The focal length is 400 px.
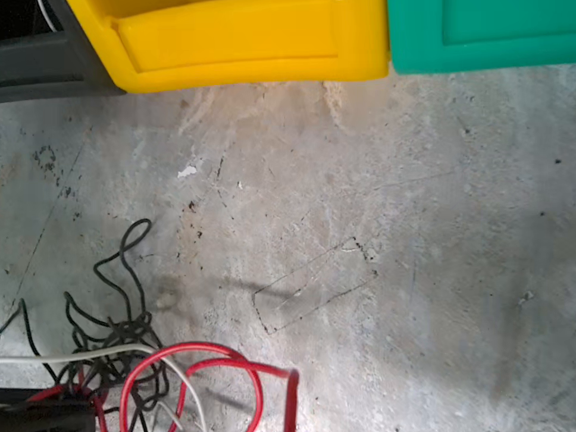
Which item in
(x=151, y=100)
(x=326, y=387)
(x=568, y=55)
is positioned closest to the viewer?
(x=568, y=55)

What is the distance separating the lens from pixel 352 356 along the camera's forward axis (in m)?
0.160

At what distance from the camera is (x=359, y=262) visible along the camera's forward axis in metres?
0.162

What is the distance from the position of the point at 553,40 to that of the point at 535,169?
4.4 centimetres

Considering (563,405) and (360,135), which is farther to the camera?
(360,135)

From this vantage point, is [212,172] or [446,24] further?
[212,172]

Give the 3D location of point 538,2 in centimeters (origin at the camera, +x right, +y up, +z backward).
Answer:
(6.6, 5.3, -10.7)

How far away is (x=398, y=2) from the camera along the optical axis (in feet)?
0.383

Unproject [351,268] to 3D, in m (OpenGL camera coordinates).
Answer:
(0.026, -0.020, -0.163)

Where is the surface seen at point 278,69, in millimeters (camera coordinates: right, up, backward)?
(-3, 50, -148)

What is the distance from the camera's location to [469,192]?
148 millimetres

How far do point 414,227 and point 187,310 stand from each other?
0.112 meters

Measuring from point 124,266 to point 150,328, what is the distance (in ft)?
0.116

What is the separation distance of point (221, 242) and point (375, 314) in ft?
0.253

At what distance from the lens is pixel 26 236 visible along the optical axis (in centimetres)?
24.8

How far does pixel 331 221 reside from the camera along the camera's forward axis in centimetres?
16.8

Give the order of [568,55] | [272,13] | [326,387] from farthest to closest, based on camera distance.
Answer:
[326,387] → [272,13] → [568,55]

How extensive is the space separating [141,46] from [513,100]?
0.466ft

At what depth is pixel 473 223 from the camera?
14.6 centimetres

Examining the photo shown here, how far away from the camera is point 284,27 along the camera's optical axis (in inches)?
5.44

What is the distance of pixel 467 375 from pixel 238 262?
10.2 centimetres

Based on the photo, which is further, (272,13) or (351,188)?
(351,188)

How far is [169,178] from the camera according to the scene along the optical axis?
0.673ft
